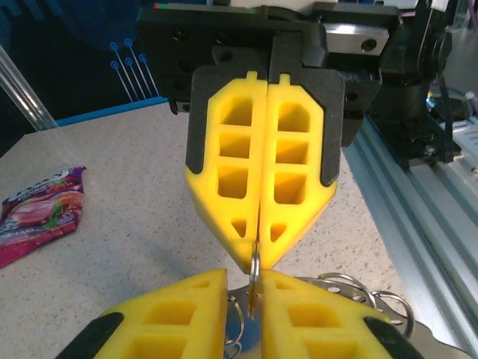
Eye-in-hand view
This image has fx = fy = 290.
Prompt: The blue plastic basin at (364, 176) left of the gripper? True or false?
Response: I can't see the blue plastic basin here.

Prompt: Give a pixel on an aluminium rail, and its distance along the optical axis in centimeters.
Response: (418, 194), 31.1 centimeters

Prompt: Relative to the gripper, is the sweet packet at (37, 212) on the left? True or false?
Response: true

